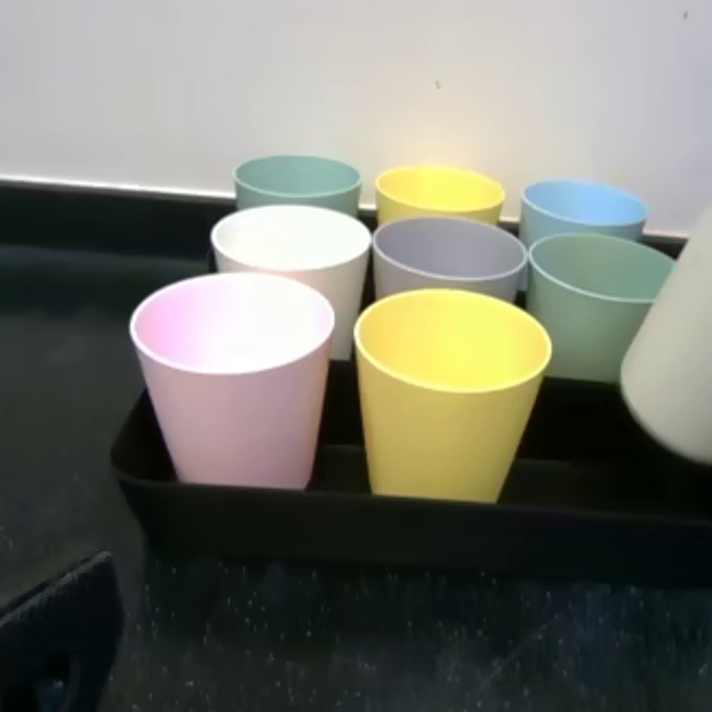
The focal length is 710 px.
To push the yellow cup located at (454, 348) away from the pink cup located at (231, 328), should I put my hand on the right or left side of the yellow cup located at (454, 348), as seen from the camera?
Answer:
Left.
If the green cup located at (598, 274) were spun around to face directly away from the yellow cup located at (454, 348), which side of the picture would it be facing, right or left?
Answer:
Right.
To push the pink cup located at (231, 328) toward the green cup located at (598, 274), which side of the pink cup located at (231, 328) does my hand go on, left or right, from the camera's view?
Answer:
Left.
